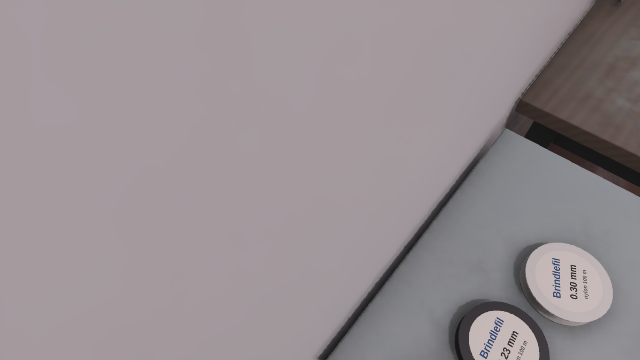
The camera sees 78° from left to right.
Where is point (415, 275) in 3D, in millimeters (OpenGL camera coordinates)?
(102, -102, -423)

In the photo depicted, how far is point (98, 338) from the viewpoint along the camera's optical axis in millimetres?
98

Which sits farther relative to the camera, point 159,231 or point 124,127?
point 159,231

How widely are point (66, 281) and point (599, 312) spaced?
44.6 cm

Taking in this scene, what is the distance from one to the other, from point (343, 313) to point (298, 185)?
0.27 m

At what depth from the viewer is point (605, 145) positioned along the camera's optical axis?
0.49 metres

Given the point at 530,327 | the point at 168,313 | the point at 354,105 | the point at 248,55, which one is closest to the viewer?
the point at 248,55

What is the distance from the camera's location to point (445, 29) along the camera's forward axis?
17.1 cm

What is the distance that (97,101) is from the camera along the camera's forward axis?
0.209ft

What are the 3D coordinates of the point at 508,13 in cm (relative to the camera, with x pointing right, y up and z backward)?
(11.5, 10.2, -24.2)

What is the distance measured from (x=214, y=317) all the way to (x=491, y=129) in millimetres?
450

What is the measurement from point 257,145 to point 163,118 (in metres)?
0.03

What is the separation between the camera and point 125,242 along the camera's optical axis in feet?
0.28

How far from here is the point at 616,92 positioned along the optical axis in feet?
1.71

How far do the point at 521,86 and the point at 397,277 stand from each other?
0.951ft

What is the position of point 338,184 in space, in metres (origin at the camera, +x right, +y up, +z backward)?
(0.008, -0.002, -0.173)

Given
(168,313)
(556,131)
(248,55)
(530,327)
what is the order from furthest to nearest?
(556,131)
(530,327)
(168,313)
(248,55)

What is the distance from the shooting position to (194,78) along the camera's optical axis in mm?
77

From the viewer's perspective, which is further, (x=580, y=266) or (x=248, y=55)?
(x=580, y=266)

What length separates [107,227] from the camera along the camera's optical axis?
80mm

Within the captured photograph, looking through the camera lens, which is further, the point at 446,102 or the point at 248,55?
the point at 446,102

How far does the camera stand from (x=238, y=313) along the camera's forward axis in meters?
0.16

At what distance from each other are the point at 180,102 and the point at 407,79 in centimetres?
11.5
